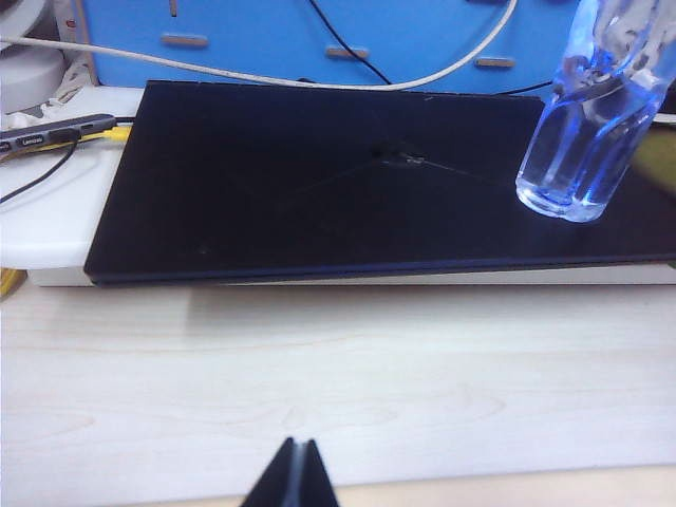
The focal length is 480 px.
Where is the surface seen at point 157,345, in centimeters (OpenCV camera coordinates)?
(-11.4, 5.5, 29.0)

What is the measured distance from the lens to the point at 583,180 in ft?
0.941

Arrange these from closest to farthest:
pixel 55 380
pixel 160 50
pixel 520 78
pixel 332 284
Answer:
pixel 55 380 → pixel 332 284 → pixel 160 50 → pixel 520 78

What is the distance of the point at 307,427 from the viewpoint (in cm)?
25.6

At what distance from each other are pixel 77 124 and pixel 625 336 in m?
0.415

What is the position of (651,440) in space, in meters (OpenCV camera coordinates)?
(0.171, 0.105, 0.270)

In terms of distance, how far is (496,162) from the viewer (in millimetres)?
344

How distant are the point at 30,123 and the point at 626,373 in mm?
475

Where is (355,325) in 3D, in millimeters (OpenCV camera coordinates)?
(6, 47, 318)

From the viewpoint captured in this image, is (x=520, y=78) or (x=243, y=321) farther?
(x=520, y=78)

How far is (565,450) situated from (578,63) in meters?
0.210

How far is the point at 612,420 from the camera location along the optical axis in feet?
0.912

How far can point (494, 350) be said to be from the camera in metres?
0.312

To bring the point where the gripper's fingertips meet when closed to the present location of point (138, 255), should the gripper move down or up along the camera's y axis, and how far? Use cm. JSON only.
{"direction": "up", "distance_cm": 3.8}

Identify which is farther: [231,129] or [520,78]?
[520,78]

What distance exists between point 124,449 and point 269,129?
0.226 m

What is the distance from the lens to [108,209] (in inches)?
10.01

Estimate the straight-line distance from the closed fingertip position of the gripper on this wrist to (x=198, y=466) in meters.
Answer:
0.166

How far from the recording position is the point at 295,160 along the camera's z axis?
317 millimetres

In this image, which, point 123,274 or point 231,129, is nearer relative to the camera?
point 123,274

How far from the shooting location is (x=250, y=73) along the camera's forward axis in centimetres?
46.8

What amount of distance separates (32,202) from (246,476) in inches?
8.43

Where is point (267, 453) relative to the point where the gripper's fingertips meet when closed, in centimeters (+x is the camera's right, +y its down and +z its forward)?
(-3.1, 6.2, 14.8)

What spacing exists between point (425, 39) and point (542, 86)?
0.455ft

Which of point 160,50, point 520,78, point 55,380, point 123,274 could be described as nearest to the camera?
point 123,274

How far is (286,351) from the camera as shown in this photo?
0.969ft

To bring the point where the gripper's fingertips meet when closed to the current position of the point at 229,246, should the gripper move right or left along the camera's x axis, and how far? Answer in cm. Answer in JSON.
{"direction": "left", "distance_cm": 4.9}
